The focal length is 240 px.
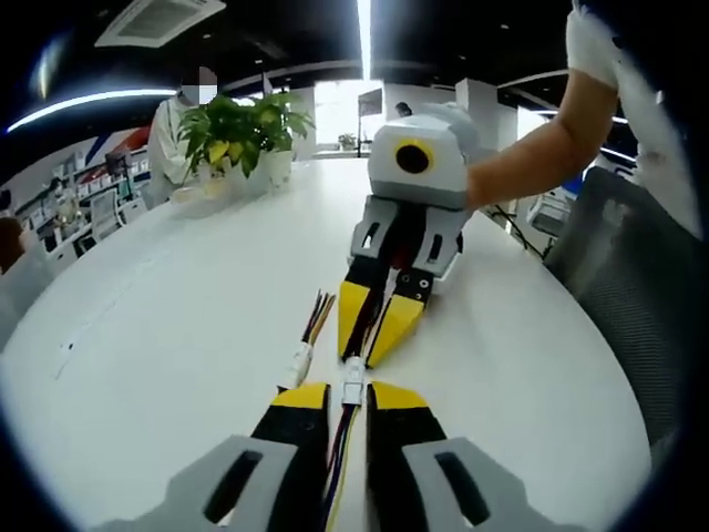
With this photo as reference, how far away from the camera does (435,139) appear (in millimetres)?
123

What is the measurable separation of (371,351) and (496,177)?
0.732 feet

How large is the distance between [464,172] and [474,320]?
11.3cm

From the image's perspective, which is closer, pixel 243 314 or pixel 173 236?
pixel 243 314

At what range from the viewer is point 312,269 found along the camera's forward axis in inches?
9.35

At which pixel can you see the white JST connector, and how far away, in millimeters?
[352,381], 122 millimeters

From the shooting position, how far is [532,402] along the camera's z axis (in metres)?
0.096

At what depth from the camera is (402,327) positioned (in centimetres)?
13.3

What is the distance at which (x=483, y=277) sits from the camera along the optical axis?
0.217 m

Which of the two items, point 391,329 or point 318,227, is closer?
point 391,329

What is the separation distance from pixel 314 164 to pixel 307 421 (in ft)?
4.483

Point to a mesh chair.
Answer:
(632, 288)

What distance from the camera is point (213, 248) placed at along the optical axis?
0.297 m

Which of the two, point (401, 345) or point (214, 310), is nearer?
point (401, 345)

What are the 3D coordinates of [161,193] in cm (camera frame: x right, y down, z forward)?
(-102.4, -44.5, 88.8)

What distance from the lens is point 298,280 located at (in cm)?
22.1

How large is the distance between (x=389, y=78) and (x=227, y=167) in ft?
18.101

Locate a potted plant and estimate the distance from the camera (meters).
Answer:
(238, 128), 0.425 meters

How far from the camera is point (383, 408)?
0.269 feet

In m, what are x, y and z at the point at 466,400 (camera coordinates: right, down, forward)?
(0.067, 0.072, 0.110)

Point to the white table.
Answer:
(143,320)
